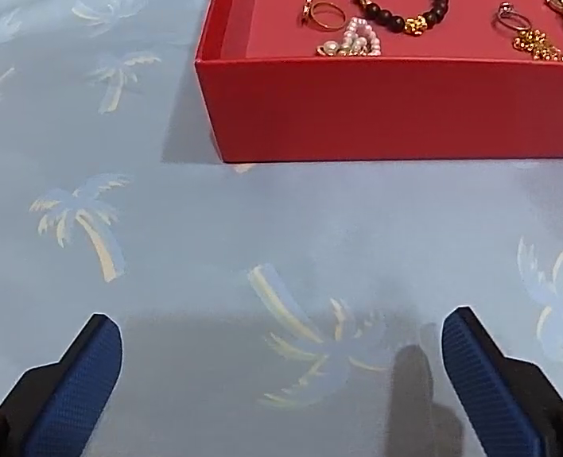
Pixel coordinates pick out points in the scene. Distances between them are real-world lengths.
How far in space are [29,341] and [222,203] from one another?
0.271ft

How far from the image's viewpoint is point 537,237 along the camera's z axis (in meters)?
0.151

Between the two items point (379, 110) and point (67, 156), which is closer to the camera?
point (379, 110)

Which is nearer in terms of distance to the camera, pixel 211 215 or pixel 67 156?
pixel 211 215

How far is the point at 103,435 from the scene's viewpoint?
0.123 m

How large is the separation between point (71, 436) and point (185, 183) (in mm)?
113

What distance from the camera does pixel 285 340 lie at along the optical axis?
0.456 feet

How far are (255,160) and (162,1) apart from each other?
160 millimetres

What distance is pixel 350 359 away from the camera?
13.3cm

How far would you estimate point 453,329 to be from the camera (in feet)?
0.362

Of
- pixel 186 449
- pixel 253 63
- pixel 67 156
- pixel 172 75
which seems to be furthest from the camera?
pixel 172 75

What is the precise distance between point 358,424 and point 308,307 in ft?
0.128

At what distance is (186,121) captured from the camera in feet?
0.662

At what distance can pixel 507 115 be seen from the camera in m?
0.154

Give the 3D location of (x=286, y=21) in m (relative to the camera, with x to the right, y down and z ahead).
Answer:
(0.003, -0.105, 0.234)

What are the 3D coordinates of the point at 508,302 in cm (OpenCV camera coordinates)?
(6.9, 2.4, 13.8)

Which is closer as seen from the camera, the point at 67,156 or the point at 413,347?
the point at 413,347

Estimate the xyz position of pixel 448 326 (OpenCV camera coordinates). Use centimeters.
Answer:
(4.1, 2.5, 11.4)

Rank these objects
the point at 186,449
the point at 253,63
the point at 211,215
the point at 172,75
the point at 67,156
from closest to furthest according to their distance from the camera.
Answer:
the point at 186,449 → the point at 253,63 → the point at 211,215 → the point at 67,156 → the point at 172,75

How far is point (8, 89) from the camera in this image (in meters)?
0.235

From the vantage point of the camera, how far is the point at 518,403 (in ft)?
0.255

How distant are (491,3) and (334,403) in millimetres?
227

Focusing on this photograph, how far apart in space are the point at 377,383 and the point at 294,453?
0.097 ft
